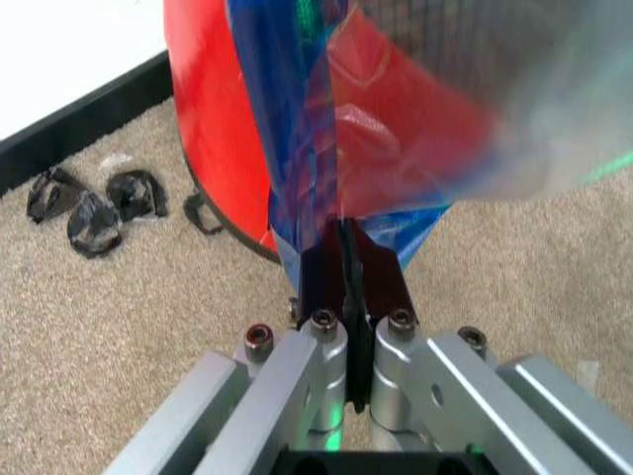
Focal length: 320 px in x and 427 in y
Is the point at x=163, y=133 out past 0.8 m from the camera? Nope
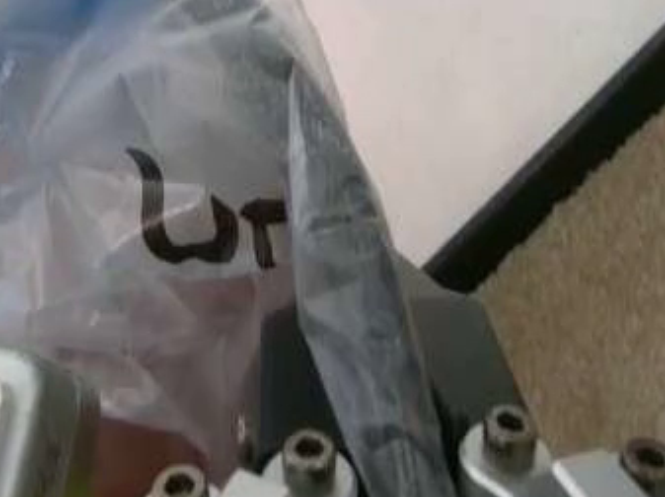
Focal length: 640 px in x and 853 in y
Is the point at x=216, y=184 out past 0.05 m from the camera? Yep
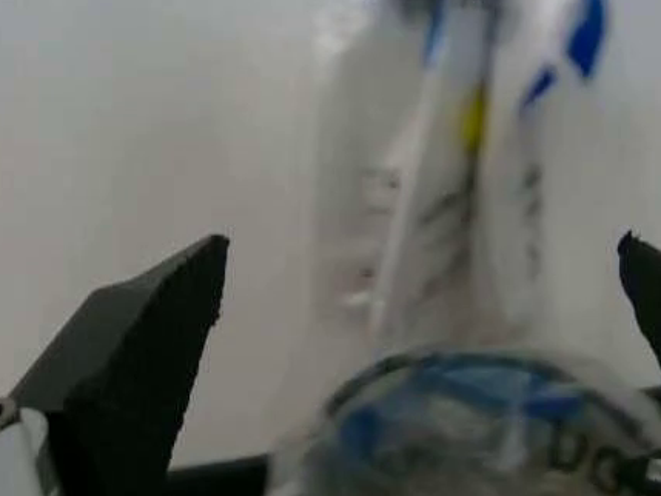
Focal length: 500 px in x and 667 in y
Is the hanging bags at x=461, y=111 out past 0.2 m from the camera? Yep
